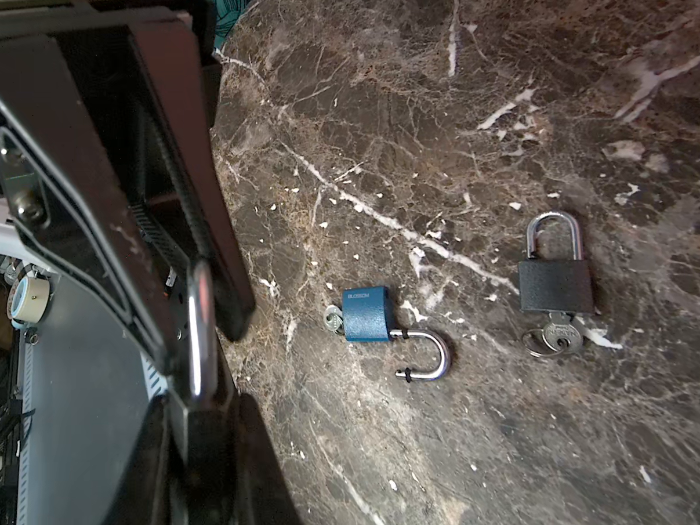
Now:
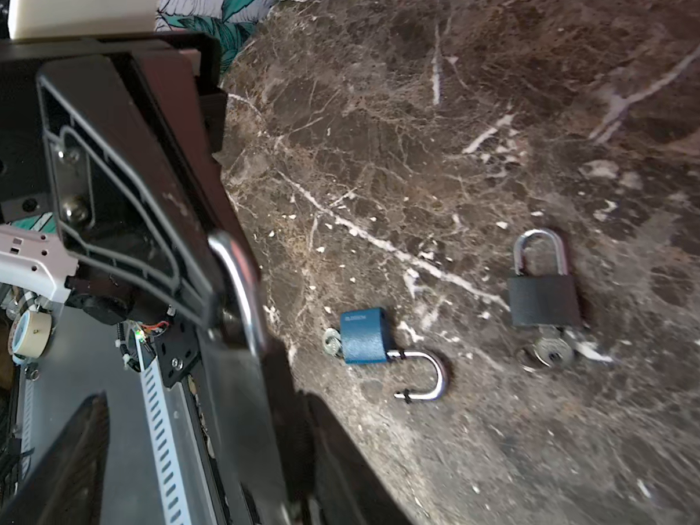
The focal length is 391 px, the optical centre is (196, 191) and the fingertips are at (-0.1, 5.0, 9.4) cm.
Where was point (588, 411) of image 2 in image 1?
[594, 397]
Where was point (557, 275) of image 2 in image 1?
[570, 260]
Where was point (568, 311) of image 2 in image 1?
[580, 297]
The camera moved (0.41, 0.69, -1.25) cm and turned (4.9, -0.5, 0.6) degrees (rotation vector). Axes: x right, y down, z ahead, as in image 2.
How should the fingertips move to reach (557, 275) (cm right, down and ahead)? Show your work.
In image 1: (570, 260)
Lens distortion: small
Without the rotation = (570, 260) rotated by (-4.9, 0.5, -0.6) degrees = (585, 292)
Shift in x = 585 - 557 = 28 px
Pixels from centre = 585 - 196 = 389 px
Depth = (focal length * move right - pixels from centre * move ahead) / shift = (391 * 0.41 - 389 * (-1.25)) / 28 = (160.31 - (-486.25)) / 28 = 646.56 / 28 = 23.1 cm
Right of the camera ~ 21.4 cm
Down from the camera ~ 4.6 cm
From the fingertips = (right, down, depth) - fingertips = (21.4, 4.6, 23.1) - (-0.1, 5.0, 9.4) = (21.5, -0.4, 13.7) cm
Between the fingers? no
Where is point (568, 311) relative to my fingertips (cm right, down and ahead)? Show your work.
In image 1: (580, 297)
Lens distortion: small
Without the rotation = (580, 297) rotated by (-4.9, 0.5, -0.6) degrees = (599, 331)
Shift in x = 599 - 568 = 31 px
Pixels from centre = 599 - 196 = 403 px
Depth = (focal length * move right - pixels from centre * move ahead) / shift = (391 * 0.41 - 403 * (-1.25)) / 31 = (160.31 - (-503.75)) / 31 = 664.06 / 31 = 21.4 cm
Right of the camera ~ 20.5 cm
Down from the camera ~ 6.1 cm
From the fingertips = (right, down, depth) - fingertips = (20.5, 6.1, 21.4) - (-0.1, 5.0, 9.4) = (20.6, 1.1, 12.0) cm
Between the fingers? no
